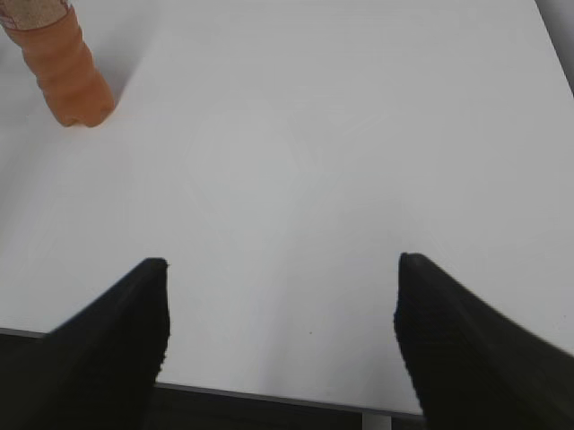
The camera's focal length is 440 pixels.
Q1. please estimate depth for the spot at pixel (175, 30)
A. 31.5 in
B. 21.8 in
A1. B. 21.8 in

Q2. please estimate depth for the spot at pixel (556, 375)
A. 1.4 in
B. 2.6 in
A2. B. 2.6 in

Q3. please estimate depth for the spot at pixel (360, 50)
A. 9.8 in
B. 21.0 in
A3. B. 21.0 in

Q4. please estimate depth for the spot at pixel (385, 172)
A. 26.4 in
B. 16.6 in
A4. B. 16.6 in

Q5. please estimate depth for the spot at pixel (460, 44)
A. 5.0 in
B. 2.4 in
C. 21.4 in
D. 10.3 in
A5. C. 21.4 in

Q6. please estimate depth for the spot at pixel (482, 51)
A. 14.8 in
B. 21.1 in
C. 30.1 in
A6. B. 21.1 in

